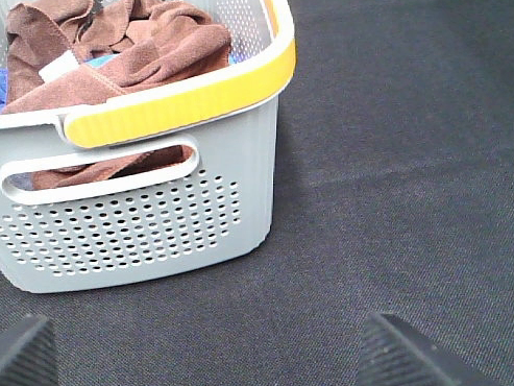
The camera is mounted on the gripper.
Tell me which way the grey perforated basket at pixel (136,223) should move sideways to be centred in the frame.
(1) right (2) left
1
Determine whether the towel at pixel (150,51) lies to the left or right of the gripper fingers in image coordinates.
(1) left (2) right
1
If the gripper were moved 8 inches forward, would its fingertips pass beyond the towel at pixel (150,51)?
(1) No (2) Yes
1
To head to the grey perforated basket at pixel (136,223), should the towel at pixel (150,51) move down or up in the image?
(1) up (2) down
2
